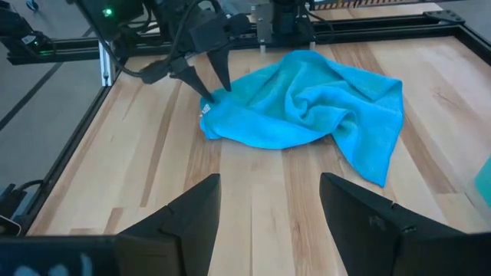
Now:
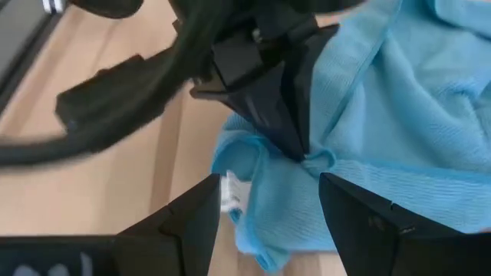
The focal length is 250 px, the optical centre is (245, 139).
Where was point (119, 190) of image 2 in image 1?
[136, 164]
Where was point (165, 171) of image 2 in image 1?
[157, 156]
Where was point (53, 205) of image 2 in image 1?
[107, 170]
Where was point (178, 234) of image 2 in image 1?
on the gripper
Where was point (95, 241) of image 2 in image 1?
on the gripper
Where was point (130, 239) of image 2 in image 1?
on the gripper
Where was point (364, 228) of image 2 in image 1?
on the gripper
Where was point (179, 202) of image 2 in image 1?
on the gripper
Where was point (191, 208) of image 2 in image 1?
on the gripper
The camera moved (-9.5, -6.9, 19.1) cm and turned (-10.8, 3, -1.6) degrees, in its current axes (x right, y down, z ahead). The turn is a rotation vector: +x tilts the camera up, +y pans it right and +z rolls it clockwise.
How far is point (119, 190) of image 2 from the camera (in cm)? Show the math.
Same point in image 1: (136, 164)
Lens distortion: small
With the camera's turn undone = (136, 164) rotated by (10.8, -3, 1.6) degrees = (120, 113)
Disparity in y = 113 - 190 = -77 px
Pixels from centre = 113 - 139 = -26 px
Depth = (focal length * move down - pixels from centre * move ahead) / disparity = (250 * (-6.9) - (-26) * 19.1) / (-77) = (-1725 - (-496.6)) / (-77) = -1228.4 / (-77) = 16.0 cm
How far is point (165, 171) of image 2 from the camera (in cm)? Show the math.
Same point in image 1: (157, 156)
Lens distortion: small
With the camera's turn undone = (157, 156) rotated by (10.8, -3, 1.6) degrees = (142, 106)
Disparity in y = 106 - 171 = -65 px
Pixels from centre = 106 - 139 = -33 px
Depth = (focal length * move down - pixels from centre * move ahead) / disparity = (250 * (-6.9) - (-33) * 19.1) / (-65) = (-1725 - (-630.3)) / (-65) = -1094.7 / (-65) = 16.8 cm
